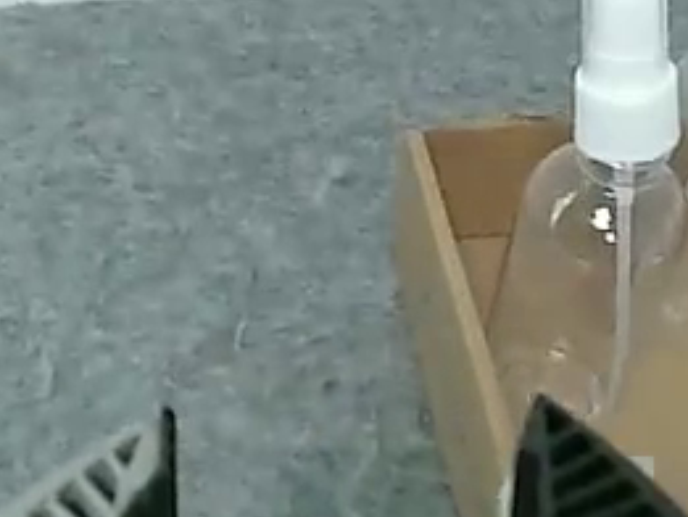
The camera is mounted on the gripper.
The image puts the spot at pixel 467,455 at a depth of 11.2 inches.
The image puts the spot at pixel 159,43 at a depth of 15.7 inches.
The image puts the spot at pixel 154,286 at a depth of 13.4 inches.
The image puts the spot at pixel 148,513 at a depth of 4.4 inches.
